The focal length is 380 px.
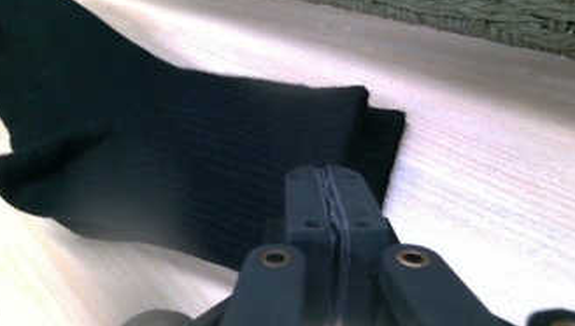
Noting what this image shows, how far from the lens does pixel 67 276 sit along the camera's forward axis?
16.2 cm

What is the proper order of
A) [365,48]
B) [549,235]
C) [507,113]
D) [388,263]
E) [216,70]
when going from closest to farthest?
[388,263], [549,235], [507,113], [365,48], [216,70]

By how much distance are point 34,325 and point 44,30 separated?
0.505 feet

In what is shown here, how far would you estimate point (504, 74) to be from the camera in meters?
0.137

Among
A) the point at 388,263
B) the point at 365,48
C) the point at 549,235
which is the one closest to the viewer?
the point at 388,263

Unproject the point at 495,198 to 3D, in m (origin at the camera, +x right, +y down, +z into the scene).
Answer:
(0.065, 0.011, 0.119)

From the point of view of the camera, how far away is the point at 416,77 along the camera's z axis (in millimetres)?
148

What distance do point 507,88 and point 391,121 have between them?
0.043m

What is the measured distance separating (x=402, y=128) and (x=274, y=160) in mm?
47

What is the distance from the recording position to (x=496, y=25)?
138mm

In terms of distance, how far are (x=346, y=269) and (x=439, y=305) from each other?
0.023 m

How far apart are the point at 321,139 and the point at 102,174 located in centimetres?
10.0

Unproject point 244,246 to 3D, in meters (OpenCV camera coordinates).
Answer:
(-0.013, 0.026, 0.119)

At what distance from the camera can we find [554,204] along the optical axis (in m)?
0.113

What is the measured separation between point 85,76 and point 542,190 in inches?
8.12

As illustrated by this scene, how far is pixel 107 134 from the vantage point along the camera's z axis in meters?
0.177

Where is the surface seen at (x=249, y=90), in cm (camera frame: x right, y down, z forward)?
(-1.6, -3.2, 16.7)

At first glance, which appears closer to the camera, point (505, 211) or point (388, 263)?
point (388, 263)

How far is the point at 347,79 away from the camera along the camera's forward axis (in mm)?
159

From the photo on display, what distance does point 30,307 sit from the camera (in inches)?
6.32

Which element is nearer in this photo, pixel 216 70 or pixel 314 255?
pixel 314 255

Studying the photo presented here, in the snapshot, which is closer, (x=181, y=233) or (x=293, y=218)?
(x=293, y=218)

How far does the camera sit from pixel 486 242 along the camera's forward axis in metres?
0.114
